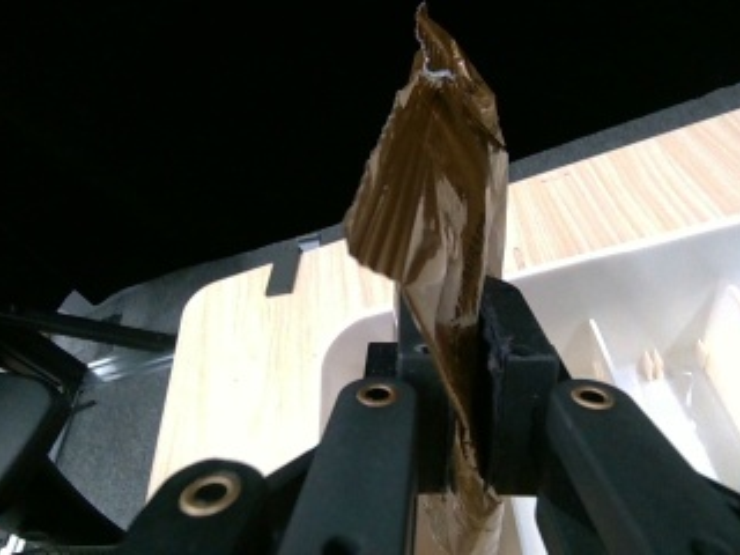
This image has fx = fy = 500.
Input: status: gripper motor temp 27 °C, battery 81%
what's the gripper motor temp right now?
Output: The gripper motor temp is 27 °C.
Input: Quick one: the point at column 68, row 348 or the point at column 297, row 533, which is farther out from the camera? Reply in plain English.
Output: That would be the point at column 68, row 348.
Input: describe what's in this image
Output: A black gripper is holding a crumpled, shiny brown wrapper above a light wood-grain table with a white compartment tray on it.
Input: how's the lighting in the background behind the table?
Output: Very dark, almost black.
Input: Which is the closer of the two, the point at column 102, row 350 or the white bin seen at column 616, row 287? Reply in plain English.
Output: Pretty sure it's the white bin seen at column 616, row 287.
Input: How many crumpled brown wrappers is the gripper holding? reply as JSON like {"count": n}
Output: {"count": 1}
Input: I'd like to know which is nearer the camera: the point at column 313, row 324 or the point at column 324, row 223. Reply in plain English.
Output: The closer one is the point at column 313, row 324.
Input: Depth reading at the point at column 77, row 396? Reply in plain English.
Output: Estimated at 134.3 cm.
